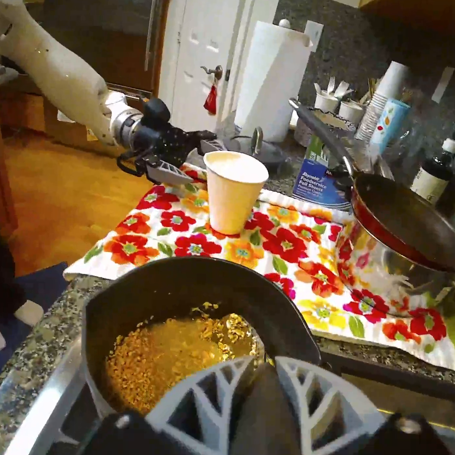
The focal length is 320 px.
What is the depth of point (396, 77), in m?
0.913
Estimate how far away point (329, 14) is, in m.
1.137
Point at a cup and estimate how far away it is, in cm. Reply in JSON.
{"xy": [230, 203], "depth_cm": 45.8}
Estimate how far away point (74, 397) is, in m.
0.238
